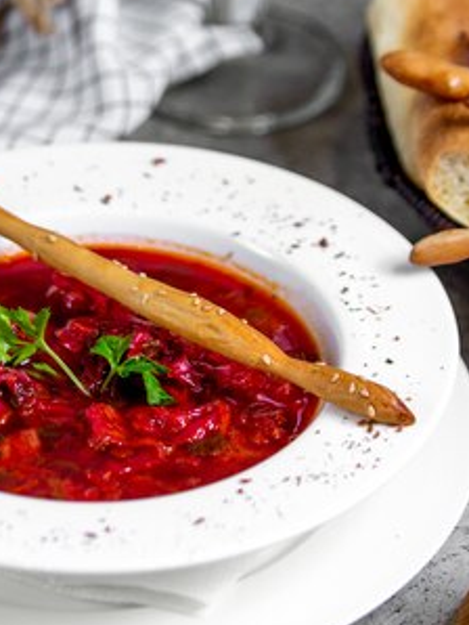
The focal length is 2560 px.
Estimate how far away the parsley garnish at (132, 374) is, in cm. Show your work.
Opposite edges: (96, 340), (171, 404)
Real size ≈ 3.1 cm
Size in the image = √((171 - 96)² + (404 - 340)²) = 99 px
Depth = focal length × real size / size in the image = 2560 × 3.1 / 99 = 80.2 cm
